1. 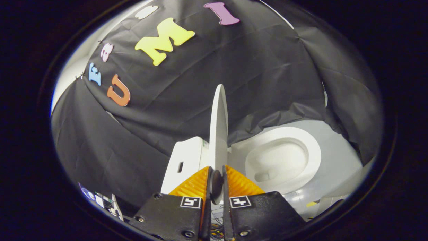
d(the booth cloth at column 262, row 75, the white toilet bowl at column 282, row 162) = 79.8 centimetres
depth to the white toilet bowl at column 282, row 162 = 51.0 centimetres
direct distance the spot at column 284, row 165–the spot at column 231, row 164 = 31.5 centimetres
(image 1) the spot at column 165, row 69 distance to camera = 73.0 centimetres
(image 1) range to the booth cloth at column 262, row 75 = 83.2 centimetres
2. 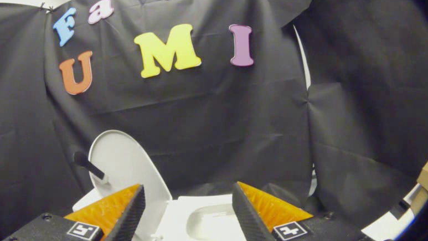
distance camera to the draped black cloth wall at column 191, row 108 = 115.7 centimetres
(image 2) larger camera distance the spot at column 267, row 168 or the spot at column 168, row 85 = the spot at column 267, row 168
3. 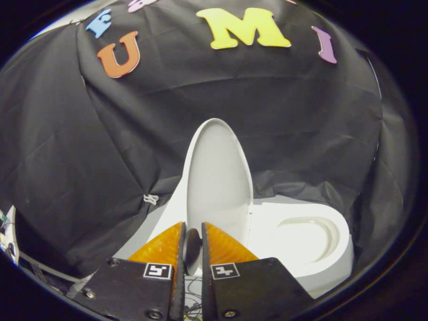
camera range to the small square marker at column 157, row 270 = 5.7 centimetres
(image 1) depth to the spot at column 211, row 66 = 76.1 centimetres
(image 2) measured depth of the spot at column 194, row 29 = 98.5 centimetres
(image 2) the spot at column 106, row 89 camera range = 108.8 centimetres
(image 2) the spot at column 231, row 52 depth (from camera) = 105.4 centimetres
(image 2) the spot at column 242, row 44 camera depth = 100.7 centimetres
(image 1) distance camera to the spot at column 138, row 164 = 99.8 centimetres
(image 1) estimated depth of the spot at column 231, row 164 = 53.8 centimetres
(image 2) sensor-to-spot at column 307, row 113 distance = 98.5 centimetres
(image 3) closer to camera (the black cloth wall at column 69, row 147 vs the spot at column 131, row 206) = the black cloth wall at column 69, row 147
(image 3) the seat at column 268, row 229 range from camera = 47.8 centimetres
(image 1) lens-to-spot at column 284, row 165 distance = 49.0 centimetres
